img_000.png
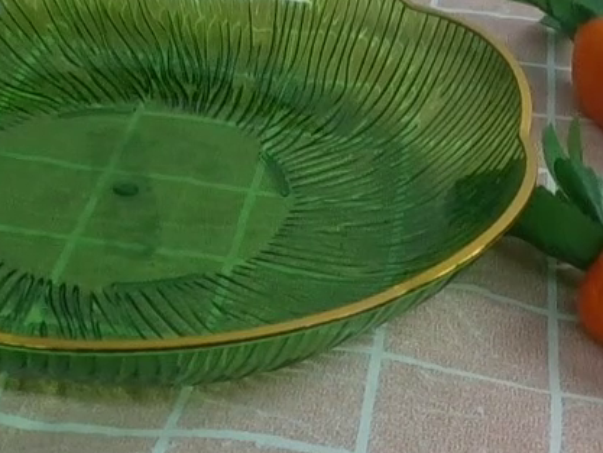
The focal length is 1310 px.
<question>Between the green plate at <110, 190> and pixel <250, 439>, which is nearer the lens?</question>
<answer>pixel <250, 439></answer>
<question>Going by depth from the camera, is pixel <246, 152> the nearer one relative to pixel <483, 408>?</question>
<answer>nope</answer>
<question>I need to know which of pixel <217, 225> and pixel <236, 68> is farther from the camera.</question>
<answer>pixel <236, 68></answer>
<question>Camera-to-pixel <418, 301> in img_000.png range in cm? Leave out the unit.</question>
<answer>34.1</answer>
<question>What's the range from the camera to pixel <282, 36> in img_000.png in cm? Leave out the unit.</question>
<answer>47.2</answer>
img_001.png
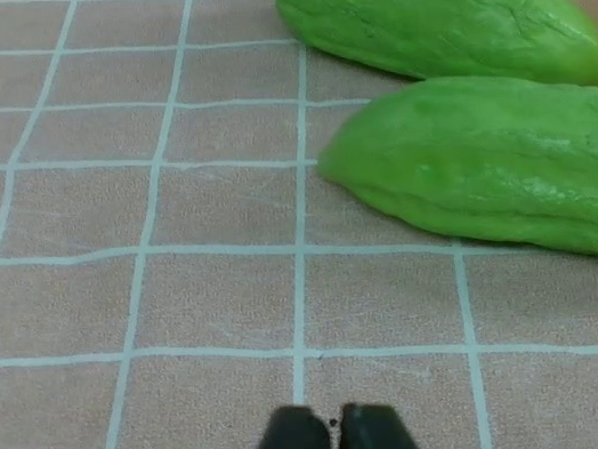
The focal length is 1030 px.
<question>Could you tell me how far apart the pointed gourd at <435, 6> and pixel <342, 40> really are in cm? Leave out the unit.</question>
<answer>4.1</answer>
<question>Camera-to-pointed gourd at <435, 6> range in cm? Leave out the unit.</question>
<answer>33.9</answer>
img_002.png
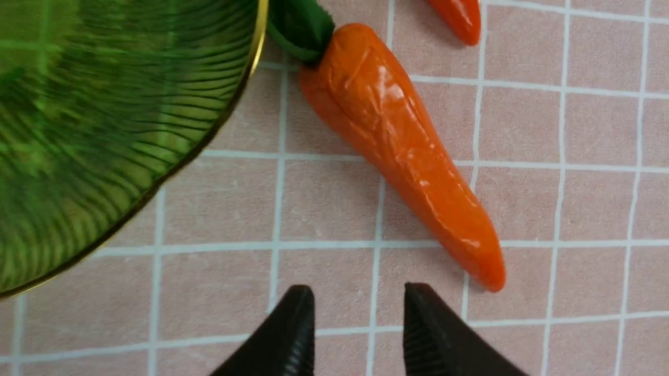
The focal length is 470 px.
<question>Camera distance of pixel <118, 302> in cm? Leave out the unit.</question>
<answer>18.9</answer>
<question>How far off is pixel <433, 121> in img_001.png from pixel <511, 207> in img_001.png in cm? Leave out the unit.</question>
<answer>3.3</answer>
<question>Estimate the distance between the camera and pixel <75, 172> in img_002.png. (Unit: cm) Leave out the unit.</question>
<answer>17.7</answer>
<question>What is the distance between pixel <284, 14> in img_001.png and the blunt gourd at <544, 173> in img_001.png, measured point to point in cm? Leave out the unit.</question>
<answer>14.1</answer>
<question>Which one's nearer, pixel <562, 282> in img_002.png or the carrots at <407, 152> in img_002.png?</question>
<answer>carrots at <407, 152> in img_002.png</answer>
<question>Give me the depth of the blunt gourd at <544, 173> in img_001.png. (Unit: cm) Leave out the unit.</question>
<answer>28.0</answer>
